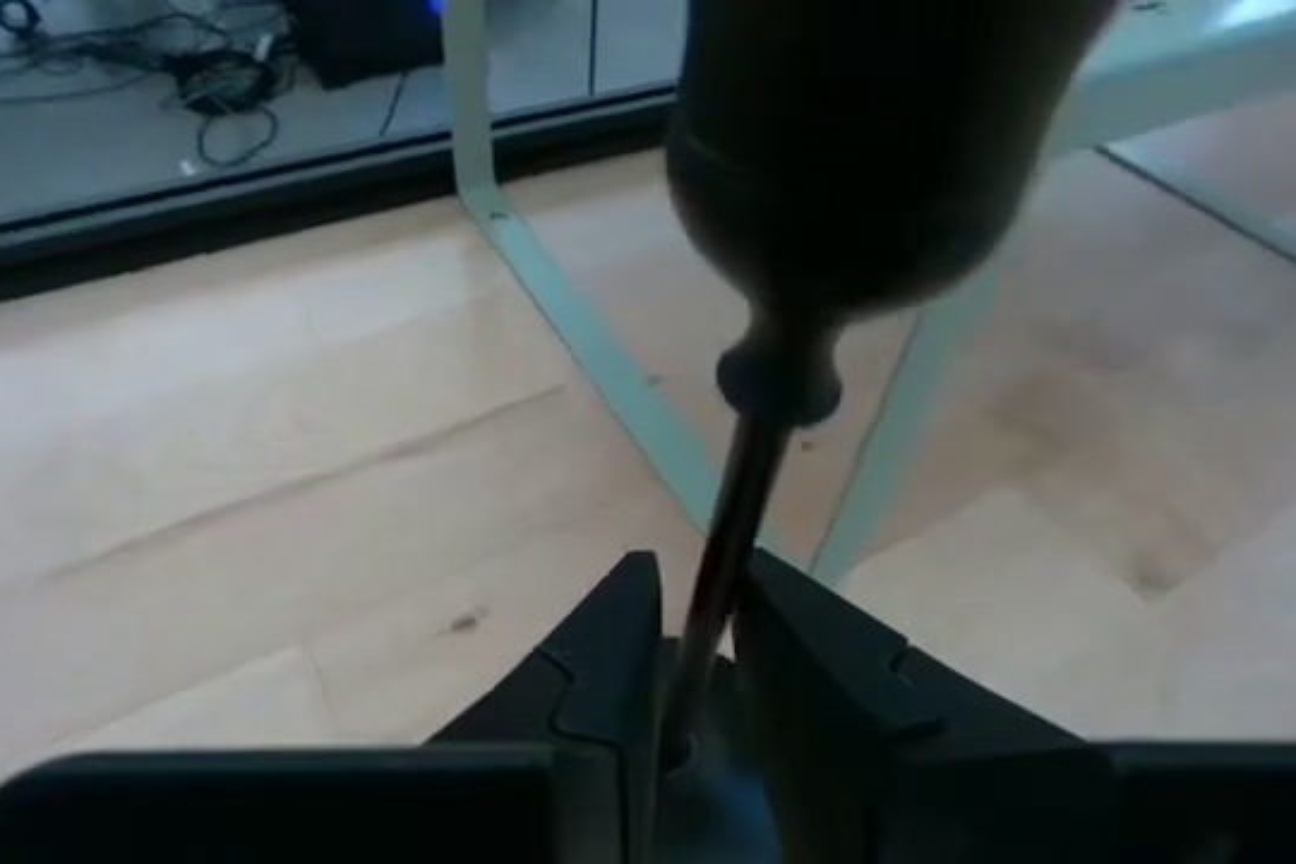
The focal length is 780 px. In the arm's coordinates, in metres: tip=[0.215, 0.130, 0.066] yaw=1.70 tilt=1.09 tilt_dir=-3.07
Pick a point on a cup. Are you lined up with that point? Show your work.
Cup: pixel (874, 169)
Where the gripper would land if lowered straight down: (687, 576)
Error right in the image ≈ 0.002 m
Error up in the image ≈ -0.004 m
Image right, in the arm's axes = (cos(yaw), sin(yaw)) = (cos(1.70), sin(1.70)) = (-0.129, 0.992)
Image up, in the arm's axes = (-sin(yaw), cos(yaw)) = (-0.992, -0.129)
Move = error right * image right + error up * image up = 0.002 * (-0.129, 0.992) + (-0.004) * (-0.992, -0.129) = (0.004, 0.003) m
Target = tip + move = (0.215, 0.130) + (0.004, 0.003) = (0.219, 0.133) m
Distance to move = sqrt(0.004^2 + 0.003^2) = 0.005 m
Lined up (within 0.02 m)? 0.005 < 0.02, so yes
